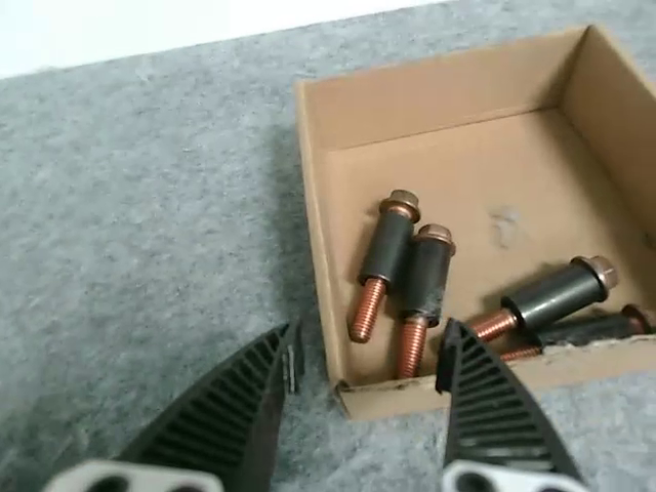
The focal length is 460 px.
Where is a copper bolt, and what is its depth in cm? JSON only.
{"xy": [374, 287], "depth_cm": 19.9}
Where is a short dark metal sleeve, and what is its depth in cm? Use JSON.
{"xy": [391, 240], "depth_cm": 20.8}
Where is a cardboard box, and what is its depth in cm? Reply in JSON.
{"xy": [534, 127], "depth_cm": 26.0}
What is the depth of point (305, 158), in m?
0.195
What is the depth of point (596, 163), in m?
0.239
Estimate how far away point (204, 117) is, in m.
0.305
